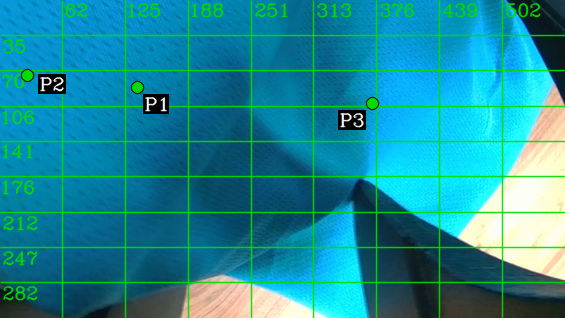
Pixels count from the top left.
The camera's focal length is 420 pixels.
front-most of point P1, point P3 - point P1
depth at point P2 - 6.4 centimeters
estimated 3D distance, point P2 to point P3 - 9.5 centimeters
